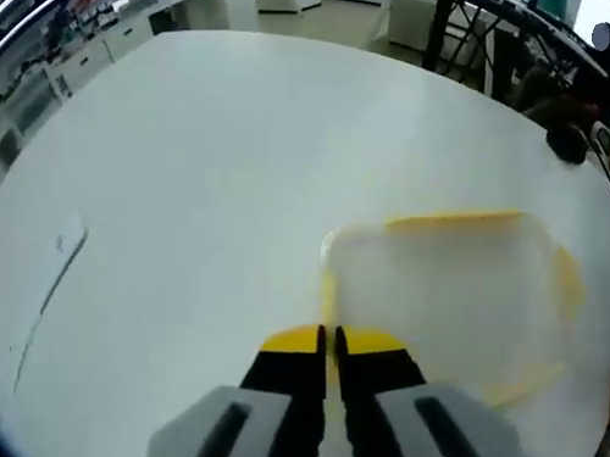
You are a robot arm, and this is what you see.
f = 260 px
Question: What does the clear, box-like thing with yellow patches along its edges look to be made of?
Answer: Translucent plastic, it seems

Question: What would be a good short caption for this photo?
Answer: Gripper over a white tabletop

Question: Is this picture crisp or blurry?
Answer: Rather blurry

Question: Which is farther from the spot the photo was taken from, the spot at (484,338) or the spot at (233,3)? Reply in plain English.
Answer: The more distant is the spot at (233,3).

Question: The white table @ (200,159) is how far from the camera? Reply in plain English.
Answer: The camera is 222 mm from the white table @ (200,159).

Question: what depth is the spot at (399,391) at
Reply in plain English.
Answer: Roughly 58 mm from the viewpoint.

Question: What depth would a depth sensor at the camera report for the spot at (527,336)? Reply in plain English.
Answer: That's 122 mm.

